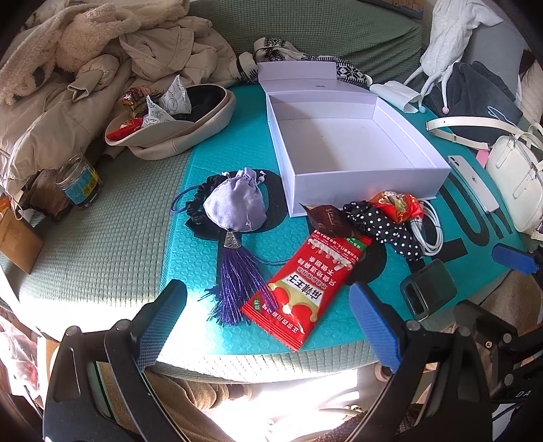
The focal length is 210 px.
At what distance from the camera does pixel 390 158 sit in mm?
283

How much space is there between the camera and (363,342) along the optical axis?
5.84 inches

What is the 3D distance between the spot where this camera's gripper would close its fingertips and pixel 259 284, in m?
0.054

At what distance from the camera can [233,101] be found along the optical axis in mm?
352

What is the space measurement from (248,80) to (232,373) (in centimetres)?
61.7

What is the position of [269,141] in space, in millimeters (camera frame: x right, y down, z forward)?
(1, -125, 321)

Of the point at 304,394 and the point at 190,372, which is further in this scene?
the point at 304,394

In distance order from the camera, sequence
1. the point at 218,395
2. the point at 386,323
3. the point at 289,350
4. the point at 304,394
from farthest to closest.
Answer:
the point at 304,394 > the point at 218,395 > the point at 289,350 > the point at 386,323

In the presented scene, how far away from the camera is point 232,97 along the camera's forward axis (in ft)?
1.162

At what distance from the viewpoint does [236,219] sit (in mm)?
204

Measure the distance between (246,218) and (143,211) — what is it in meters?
0.158

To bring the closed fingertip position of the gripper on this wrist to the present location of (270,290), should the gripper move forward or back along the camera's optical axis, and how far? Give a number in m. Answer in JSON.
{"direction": "forward", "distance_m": 0.044}

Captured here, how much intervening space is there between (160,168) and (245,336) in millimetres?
286

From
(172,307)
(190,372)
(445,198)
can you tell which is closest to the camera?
(172,307)

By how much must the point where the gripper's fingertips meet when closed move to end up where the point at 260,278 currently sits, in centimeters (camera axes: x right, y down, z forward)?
(-0.7, 1.9, 5.2)

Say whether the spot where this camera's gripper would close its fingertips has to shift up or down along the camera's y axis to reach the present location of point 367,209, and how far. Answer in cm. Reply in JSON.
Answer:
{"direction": "up", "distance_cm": 4.5}

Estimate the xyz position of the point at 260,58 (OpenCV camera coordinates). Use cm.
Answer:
(-2.4, -46.5, 47.2)

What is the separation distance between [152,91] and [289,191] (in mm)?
360

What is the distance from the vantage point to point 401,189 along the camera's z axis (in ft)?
0.696

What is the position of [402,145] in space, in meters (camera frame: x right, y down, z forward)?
(0.230, -0.126, 0.288)

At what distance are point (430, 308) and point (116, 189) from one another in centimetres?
45.3

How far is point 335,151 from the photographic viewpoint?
29.3cm

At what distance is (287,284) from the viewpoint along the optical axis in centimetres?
17.5

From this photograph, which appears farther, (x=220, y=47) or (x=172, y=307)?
(x=220, y=47)

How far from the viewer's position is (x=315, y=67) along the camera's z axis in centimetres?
45.4

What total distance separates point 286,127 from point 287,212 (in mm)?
184

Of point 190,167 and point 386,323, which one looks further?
point 190,167
